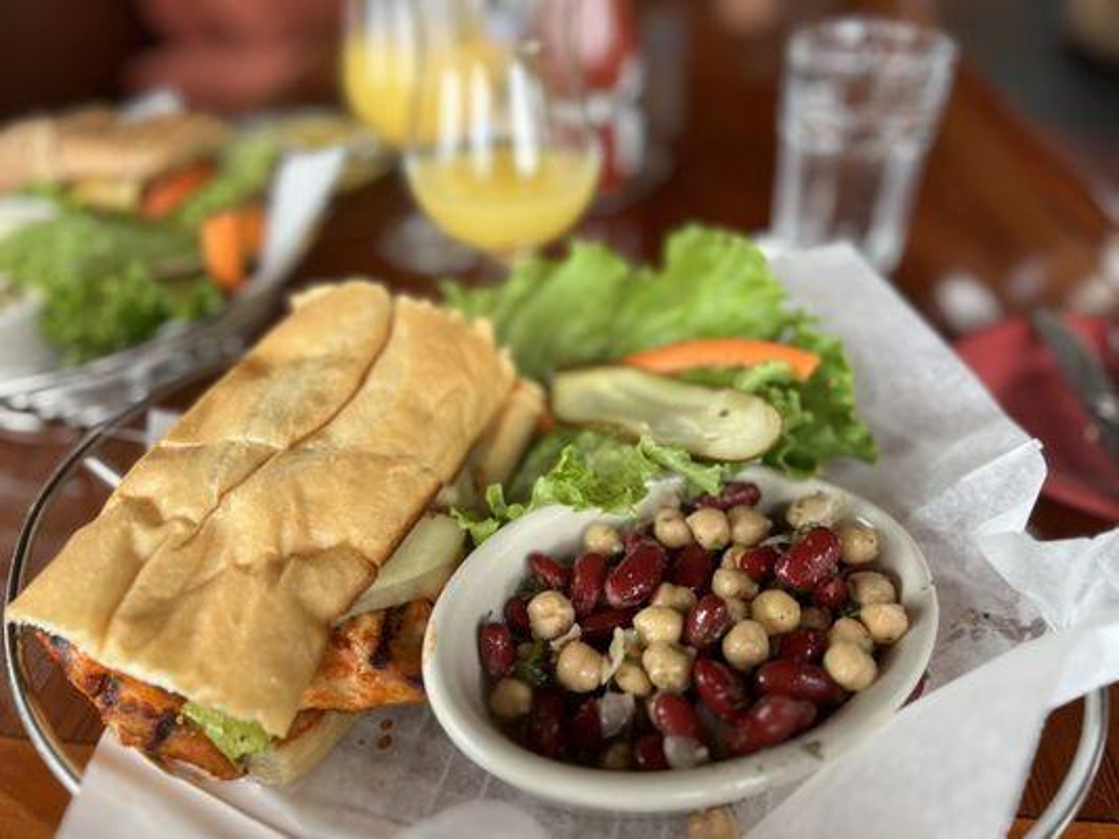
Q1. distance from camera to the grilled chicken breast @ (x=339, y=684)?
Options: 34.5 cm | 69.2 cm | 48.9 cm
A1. 48.9 cm

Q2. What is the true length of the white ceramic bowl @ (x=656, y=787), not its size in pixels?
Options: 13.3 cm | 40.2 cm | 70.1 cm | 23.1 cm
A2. 13.3 cm

